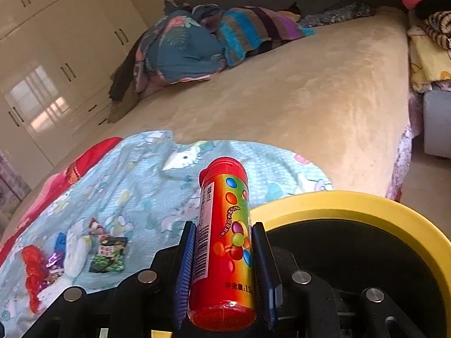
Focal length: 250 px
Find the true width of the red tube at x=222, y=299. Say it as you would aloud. two centimetres
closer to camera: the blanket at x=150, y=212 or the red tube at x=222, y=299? the red tube
